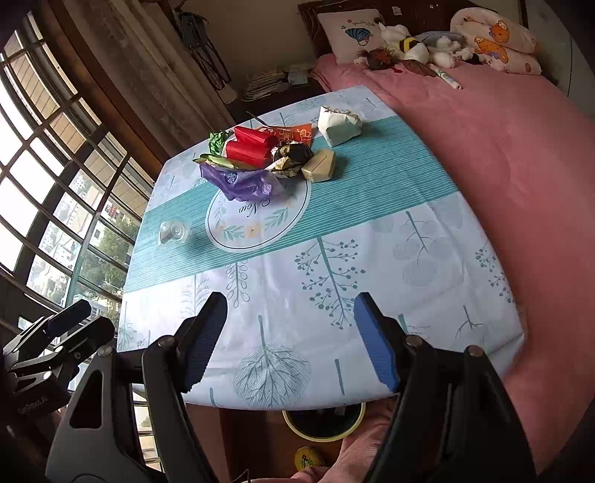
> How far off is the surface at 227,371 from whoever took this picture?
9.6 inches
> How much distance lies between the surface at 331,162 and the surface at 316,89, point to point?
38.0 inches
> Does the surface at 324,401 appear closer to the camera than the surface at 331,162 in this picture? Answer yes or no.
Yes
> Which sits closer to the camera, the surface at 300,50 or the surface at 450,281, in this frame?
The surface at 450,281
> Tell me how far into the scene the surface at 288,253 sits, measured from the camera.
12.1 inches
> Please report the distance between the lens and the surface at 316,89.
41.2 inches
> Estimate the distance that separates the surface at 300,50 and the surface at 324,401.
65.9 inches
